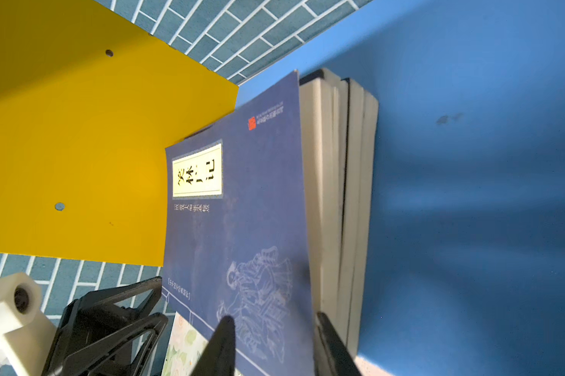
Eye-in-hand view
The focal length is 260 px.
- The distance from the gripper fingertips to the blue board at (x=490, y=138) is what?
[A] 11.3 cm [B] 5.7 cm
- [A] 11.3 cm
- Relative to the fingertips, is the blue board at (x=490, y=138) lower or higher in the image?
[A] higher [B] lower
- [A] higher
